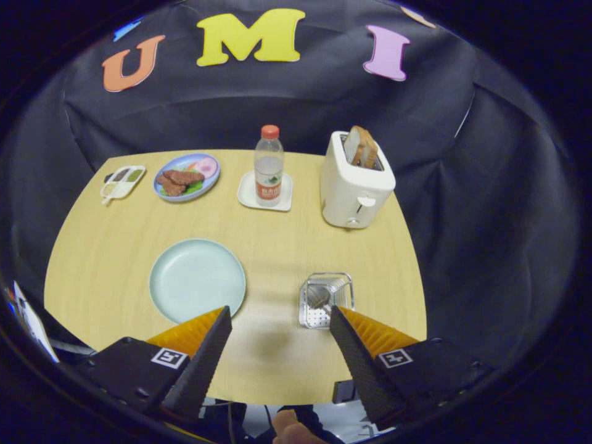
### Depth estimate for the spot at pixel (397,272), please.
The camera is separated from the spot at pixel (397,272) by 41 cm.

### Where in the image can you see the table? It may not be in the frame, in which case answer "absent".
(130,246)

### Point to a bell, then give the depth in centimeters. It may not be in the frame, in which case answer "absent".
absent

